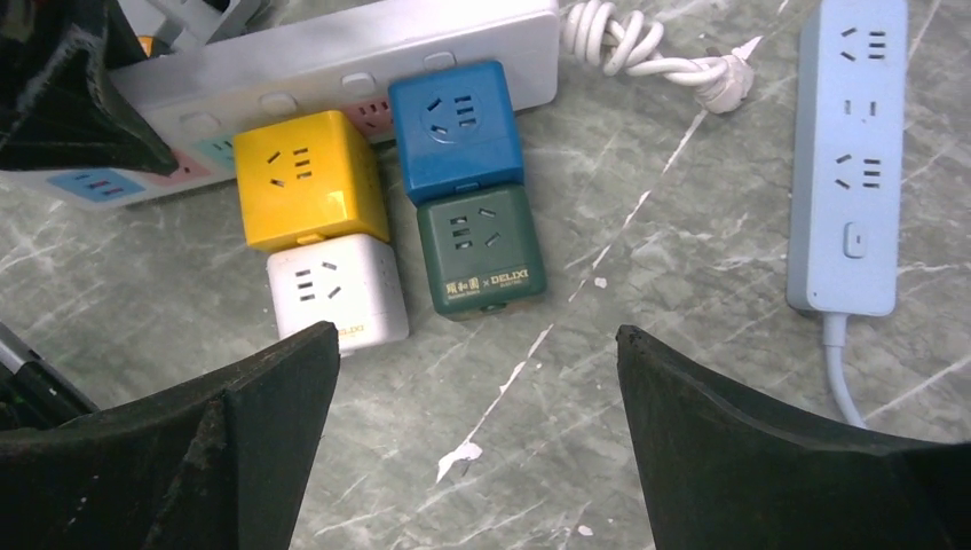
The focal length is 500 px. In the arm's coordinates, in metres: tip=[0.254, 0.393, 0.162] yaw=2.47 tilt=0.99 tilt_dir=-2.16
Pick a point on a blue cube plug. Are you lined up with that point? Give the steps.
Blue cube plug: at (459, 148)
Going straight down, the gripper lands at: (518, 333)
Offset right in the picture ≈ -0.023 m
Offset up in the picture ≈ 0.089 m
Picture right, in the arm's axes = (cos(yaw), sin(yaw)) = (cos(2.47), sin(2.47)) = (-0.783, 0.622)
Picture up, in the arm's axes = (-sin(yaw), cos(yaw)) = (-0.622, -0.783)
Move = offset right × picture right + offset up × picture up = -0.023 × (-0.783, 0.622) + 0.089 × (-0.622, -0.783) = (-0.037, -0.084) m
Goal = tip + move = (0.254, 0.393) + (-0.037, -0.084) = (0.217, 0.309) m
Length of the move = √((-0.037)² + (-0.084)²) = 0.092 m
Lined up (within 0.02 m)? 0.092 ≥ 0.02, so no
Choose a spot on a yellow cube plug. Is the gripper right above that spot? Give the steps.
Yellow cube plug: at (312, 199)
Going straight down, the gripper lands at: (518, 333)
Offset right in the picture ≈ -0.096 m
Offset up in the picture ≈ 0.066 m
Picture right, in the arm's axes = (cos(yaw), sin(yaw)) = (cos(2.47), sin(2.47)) = (-0.783, 0.622)
Picture up, in the arm's axes = (-sin(yaw), cos(yaw)) = (-0.622, -0.783)
Move = offset right × picture right + offset up × picture up = -0.096 × (-0.783, 0.622) + 0.066 × (-0.622, -0.783) = (0.034, -0.111) m
Goal = tip + move = (0.254, 0.393) + (0.034, -0.111) = (0.288, 0.282) m
Length of the move = √(0.034² + (-0.111)²) = 0.116 m
Lined up (within 0.02 m)? 0.116 ≥ 0.02, so no
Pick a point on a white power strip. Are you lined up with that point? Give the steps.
White power strip: at (315, 65)
Going straight down, the gripper lands at: (518, 333)
Offset right in the picture ≈ -0.087 m
Offset up in the picture ≈ 0.125 m
Picture right, in the arm's axes = (cos(yaw), sin(yaw)) = (cos(2.47), sin(2.47)) = (-0.783, 0.622)
Picture up, in the arm's axes = (-sin(yaw), cos(yaw)) = (-0.622, -0.783)
Move = offset right × picture right + offset up × picture up = -0.087 × (-0.783, 0.622) + 0.125 × (-0.622, -0.783) = (-0.010, -0.152) m
Goal = tip + move = (0.254, 0.393) + (-0.010, -0.152) = (0.244, 0.241) m
Length of the move = √((-0.010)² + (-0.152)²) = 0.152 m
Lined up (within 0.02 m)? 0.152 ≥ 0.02, so no
